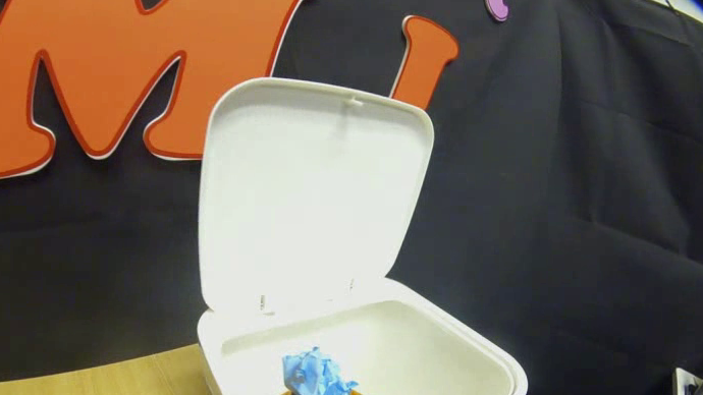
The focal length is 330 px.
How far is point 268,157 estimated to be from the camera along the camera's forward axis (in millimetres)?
217

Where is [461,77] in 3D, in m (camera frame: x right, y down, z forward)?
(0.230, -0.291, 0.611)

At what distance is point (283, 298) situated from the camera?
26.7 cm

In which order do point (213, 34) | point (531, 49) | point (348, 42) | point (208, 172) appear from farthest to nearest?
1. point (531, 49)
2. point (348, 42)
3. point (213, 34)
4. point (208, 172)

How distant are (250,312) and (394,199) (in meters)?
0.177

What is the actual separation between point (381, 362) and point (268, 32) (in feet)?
1.488

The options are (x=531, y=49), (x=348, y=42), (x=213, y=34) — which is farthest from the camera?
(x=531, y=49)

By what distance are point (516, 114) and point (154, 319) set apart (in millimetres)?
870

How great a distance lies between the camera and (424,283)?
0.821 meters

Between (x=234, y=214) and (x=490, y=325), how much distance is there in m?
0.758

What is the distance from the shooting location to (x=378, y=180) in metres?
0.288

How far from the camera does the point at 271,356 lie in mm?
256

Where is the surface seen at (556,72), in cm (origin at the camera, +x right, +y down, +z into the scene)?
(51.4, -37.9, 63.4)

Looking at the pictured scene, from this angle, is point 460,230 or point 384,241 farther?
point 460,230

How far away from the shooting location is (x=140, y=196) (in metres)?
0.301

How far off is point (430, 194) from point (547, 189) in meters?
0.295

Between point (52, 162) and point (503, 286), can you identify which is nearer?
point (52, 162)

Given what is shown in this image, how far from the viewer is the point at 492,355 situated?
22.4 centimetres

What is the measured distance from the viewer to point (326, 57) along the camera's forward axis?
39.4 cm

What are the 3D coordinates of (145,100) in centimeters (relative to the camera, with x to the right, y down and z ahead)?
(-20.0, -12.2, 26.5)

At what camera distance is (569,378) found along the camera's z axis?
0.548m

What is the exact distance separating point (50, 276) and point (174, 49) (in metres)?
0.319

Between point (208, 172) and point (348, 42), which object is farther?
point (348, 42)
